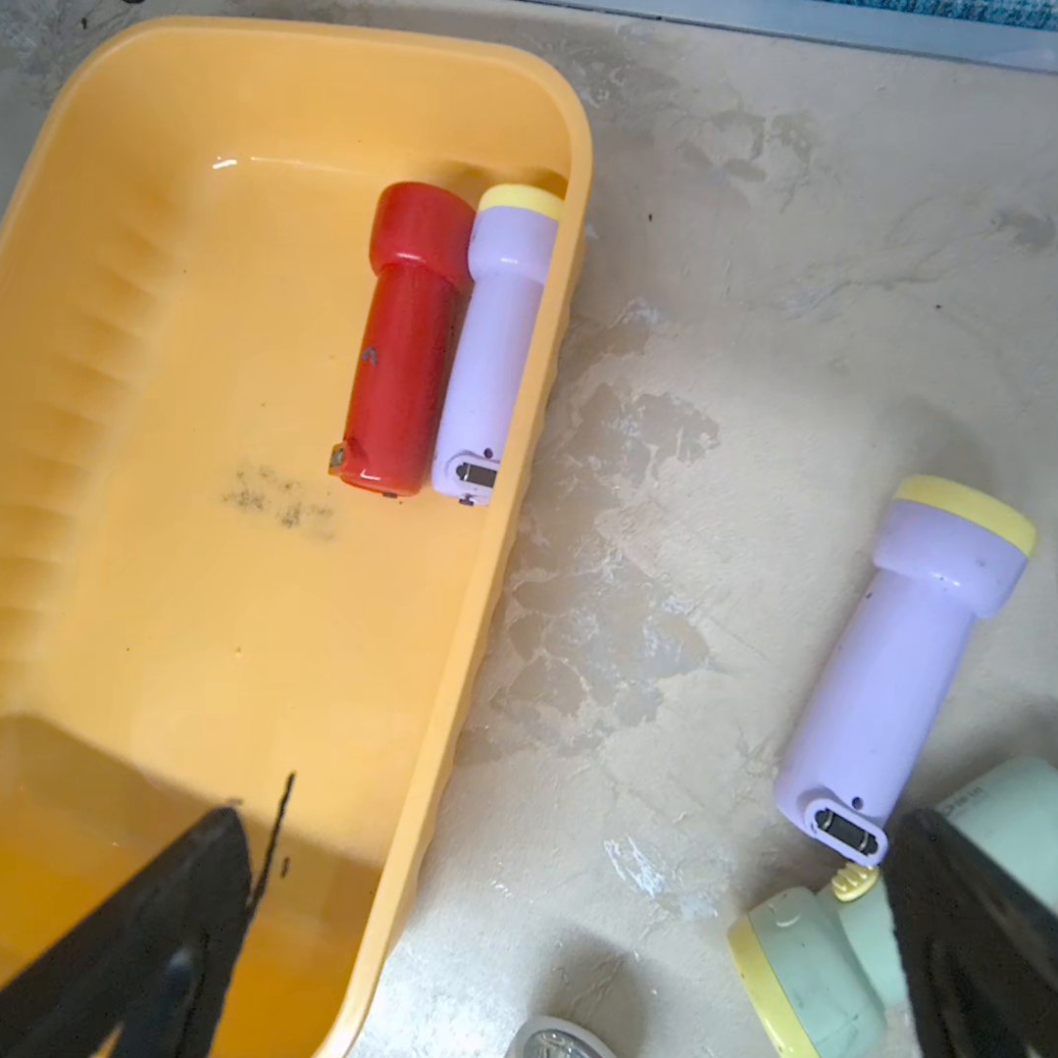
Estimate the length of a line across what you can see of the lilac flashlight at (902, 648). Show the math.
Actual size ≈ 11.9 cm
Edges: (812, 836), (979, 491)
Size in pixels = √((979 − 812)² + (836 − 491)²) = 383 px
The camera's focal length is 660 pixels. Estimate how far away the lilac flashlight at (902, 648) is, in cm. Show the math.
Distance from the camera = focal length × actual size / size in pixels = 660 × 11.9 / 383 = 20.5 cm
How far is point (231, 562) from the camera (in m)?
0.312
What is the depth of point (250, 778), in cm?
29.0
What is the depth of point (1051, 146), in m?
0.282
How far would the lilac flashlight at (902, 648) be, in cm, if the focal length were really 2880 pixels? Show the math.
Distance from the camera = focal length × actual size / size in pixels = 2880 × 11.9 / 383 = 89.5 cm
